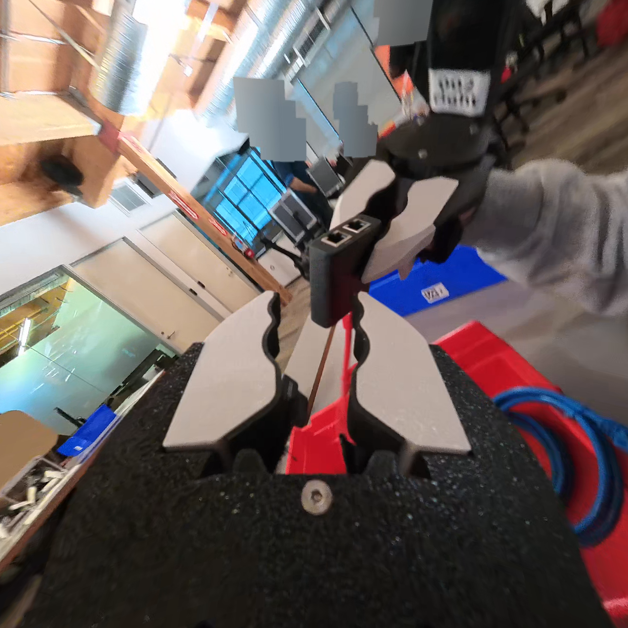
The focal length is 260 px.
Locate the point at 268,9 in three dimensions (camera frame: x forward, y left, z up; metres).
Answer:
(3.363, 0.578, 3.885)

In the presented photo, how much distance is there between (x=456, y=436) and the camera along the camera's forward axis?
6.4 cm

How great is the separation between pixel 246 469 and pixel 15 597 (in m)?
1.699

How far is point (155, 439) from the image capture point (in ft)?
0.205

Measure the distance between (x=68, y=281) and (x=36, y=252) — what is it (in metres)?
0.435

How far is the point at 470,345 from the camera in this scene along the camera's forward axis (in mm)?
301

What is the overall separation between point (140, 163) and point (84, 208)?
1.304 metres

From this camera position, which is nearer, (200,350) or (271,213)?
(200,350)

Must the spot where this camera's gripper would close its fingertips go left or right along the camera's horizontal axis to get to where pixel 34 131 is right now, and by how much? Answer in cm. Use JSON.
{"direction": "left", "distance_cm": 262.2}

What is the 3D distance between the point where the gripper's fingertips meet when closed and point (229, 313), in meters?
4.943

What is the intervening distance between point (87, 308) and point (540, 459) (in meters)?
4.443

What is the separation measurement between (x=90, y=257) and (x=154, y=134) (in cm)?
204.1

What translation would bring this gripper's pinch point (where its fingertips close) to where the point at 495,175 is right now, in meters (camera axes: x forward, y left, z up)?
(0.092, -0.161, 0.115)

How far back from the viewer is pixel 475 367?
1.015ft

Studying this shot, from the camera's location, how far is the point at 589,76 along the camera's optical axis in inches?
95.37

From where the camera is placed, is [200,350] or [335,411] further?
[335,411]

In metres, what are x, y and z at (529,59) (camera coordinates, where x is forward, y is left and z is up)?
(2.577, -2.107, 2.491)

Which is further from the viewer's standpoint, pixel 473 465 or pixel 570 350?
pixel 570 350

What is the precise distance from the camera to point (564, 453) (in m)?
0.232

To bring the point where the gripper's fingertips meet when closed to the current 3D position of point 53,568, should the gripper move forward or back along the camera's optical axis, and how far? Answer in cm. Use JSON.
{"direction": "back", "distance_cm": 10.0}

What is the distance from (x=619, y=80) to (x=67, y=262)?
5.769 metres

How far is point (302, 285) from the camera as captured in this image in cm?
438.3

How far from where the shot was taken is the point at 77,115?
9.283 ft

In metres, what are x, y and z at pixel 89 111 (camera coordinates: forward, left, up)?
(2.955, 2.518, 2.269)

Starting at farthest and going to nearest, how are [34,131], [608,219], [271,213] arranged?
1. [34,131]
2. [271,213]
3. [608,219]

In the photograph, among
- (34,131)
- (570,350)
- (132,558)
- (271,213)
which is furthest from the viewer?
(34,131)

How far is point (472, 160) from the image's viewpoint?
7.04 inches
